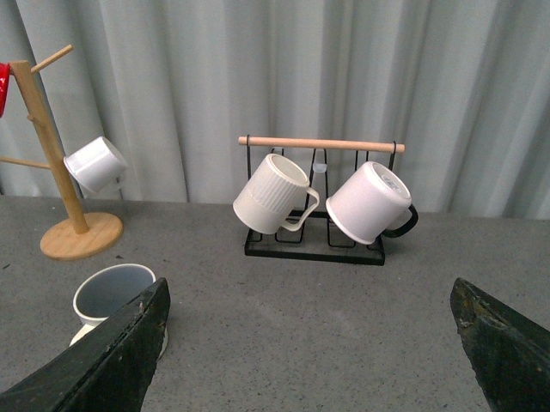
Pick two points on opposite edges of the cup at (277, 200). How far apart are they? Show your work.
Physical size ≈ 11.3 cm
Opposite edges: (256, 230), (300, 168)
Size in pixels = sqrt((300 - 256)^2 + (230 - 168)^2) = 76 px
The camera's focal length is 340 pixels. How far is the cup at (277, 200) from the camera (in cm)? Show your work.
Depth = focal length * physical size / size in pixels = 340 * 11.3 / 76 = 50.6 cm
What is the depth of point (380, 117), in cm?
59.9
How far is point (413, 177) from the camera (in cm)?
67.9
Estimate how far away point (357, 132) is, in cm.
64.1
